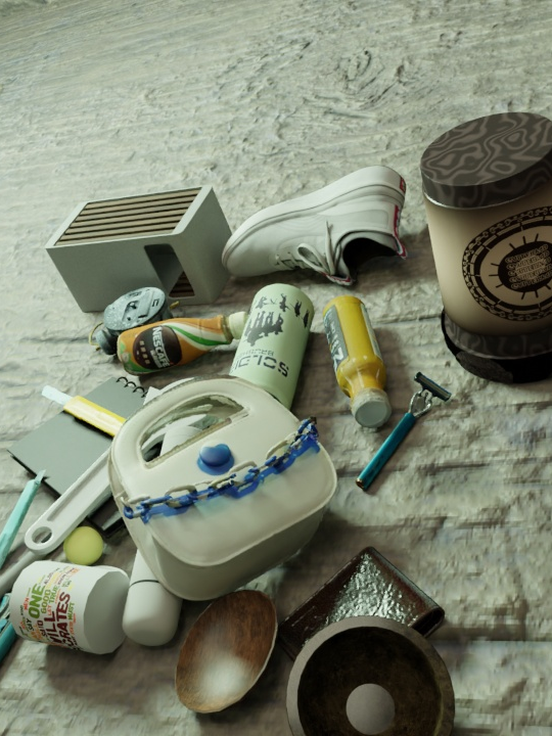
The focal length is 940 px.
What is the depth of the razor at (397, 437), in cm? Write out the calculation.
Opposite edges: (443, 387), (356, 484)
Physical size parallel to the image plane ≈ 13.1 cm
Size in the image = √((443 - 356)² + (484 - 387)²) = 130 px
Depth = focal length × physical size / size in the image = 940 × 13.1 / 130 = 94.7 cm
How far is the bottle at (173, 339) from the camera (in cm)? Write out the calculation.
Opposite edges: (117, 355), (245, 324)
Physical size parallel to the image plane ≈ 16.4 cm
Size in the image = √((245 - 117)² + (355 - 324)²) = 132 px
Depth = focal length × physical size / size in the image = 940 × 16.4 / 132 = 116.8 cm
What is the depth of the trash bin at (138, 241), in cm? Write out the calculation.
Opposite edges: (48, 254), (231, 231)
Physical size parallel to the image plane ≈ 25.9 cm
Size in the image = √((231 - 48)² + (254 - 231)²) = 184 px
Depth = focal length × physical size / size in the image = 940 × 25.9 / 184 = 132.3 cm
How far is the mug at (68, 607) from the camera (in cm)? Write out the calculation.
Opposite edges: (9, 605), (125, 605)
Physical size parallel to the image plane ≈ 11.0 cm
Size in the image = 125 - 9 = 116 px
Depth = focal length × physical size / size in the image = 940 × 11.0 / 116 = 89.1 cm
